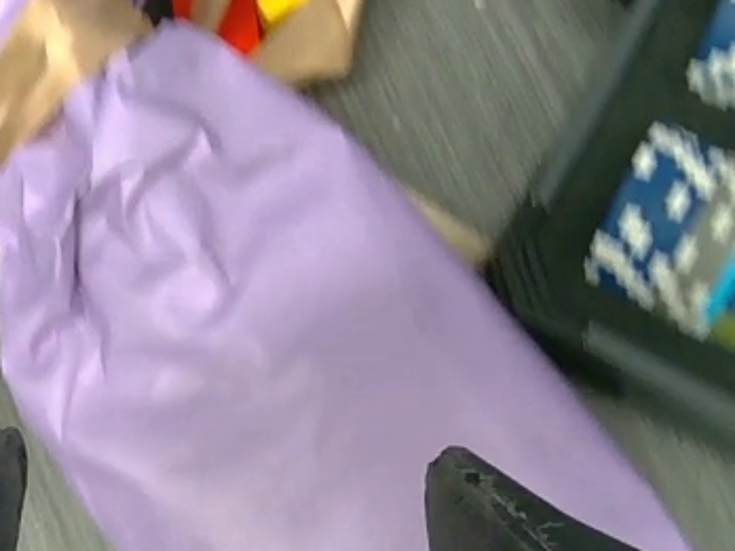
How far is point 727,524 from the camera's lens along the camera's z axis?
0.264 m

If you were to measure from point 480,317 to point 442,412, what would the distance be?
25 mm

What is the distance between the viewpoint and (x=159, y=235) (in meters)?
0.209

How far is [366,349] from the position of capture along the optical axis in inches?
8.14

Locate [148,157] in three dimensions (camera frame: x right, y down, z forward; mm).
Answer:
(-50, -27, 206)

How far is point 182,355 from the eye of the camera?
20.8 centimetres

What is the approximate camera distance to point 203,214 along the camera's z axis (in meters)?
0.211

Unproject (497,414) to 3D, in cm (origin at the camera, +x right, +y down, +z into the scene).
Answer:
(2.9, 3.2, 21.0)

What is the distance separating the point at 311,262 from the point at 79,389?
6.6 centimetres

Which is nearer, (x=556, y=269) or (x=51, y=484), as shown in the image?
(x=556, y=269)

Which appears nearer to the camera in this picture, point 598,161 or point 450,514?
point 450,514

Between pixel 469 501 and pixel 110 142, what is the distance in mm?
124

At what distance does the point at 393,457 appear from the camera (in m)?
0.203

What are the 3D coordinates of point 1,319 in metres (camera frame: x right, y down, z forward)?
(-0.093, 0.011, 0.222)

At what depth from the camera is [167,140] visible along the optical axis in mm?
208

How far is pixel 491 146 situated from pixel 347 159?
7.7 cm

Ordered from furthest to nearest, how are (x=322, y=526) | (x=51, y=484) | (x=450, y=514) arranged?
(x=51, y=484), (x=322, y=526), (x=450, y=514)

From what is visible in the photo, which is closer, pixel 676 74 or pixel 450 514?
pixel 450 514

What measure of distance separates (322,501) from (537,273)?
0.245 feet

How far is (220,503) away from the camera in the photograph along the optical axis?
0.204 meters

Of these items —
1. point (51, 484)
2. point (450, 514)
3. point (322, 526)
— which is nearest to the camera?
point (450, 514)

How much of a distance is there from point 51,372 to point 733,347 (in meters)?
0.161

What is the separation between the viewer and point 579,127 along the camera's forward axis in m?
0.232
